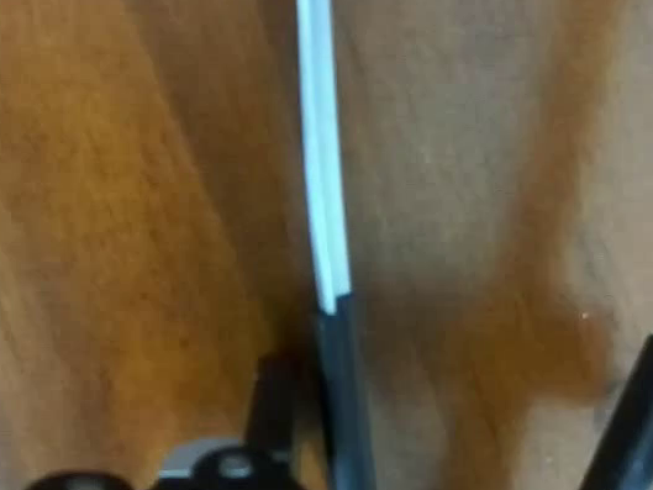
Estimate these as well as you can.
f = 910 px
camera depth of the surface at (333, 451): 155 mm
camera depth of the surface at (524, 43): 164 mm
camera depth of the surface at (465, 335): 170 mm
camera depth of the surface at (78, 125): 149 mm
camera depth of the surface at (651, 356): 150 mm
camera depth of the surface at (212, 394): 161 mm
